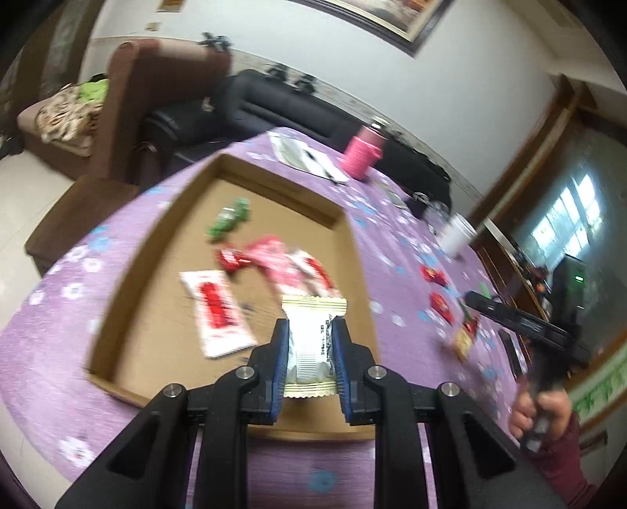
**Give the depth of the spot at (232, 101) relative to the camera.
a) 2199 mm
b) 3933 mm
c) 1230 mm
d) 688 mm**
c)

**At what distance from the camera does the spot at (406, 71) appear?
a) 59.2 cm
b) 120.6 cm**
b)

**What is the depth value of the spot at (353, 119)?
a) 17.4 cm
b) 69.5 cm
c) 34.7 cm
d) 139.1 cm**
d)

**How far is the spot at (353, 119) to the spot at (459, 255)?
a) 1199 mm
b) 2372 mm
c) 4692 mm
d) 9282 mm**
a)

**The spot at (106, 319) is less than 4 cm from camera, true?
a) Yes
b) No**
b)

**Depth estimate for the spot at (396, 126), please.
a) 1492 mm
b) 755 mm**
a)

